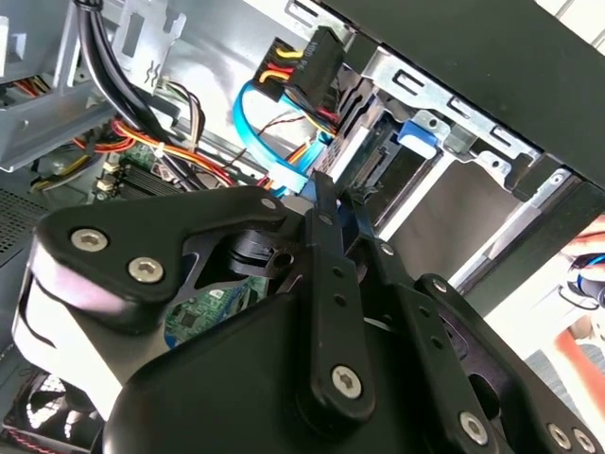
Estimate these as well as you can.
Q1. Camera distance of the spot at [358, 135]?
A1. roughly 7 inches

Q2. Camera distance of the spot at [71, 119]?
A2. roughly 9 inches

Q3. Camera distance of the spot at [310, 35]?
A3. roughly 5 inches

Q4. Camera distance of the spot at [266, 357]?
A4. roughly 3 inches

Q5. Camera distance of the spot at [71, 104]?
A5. roughly 9 inches

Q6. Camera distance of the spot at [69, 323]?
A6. roughly 3 inches

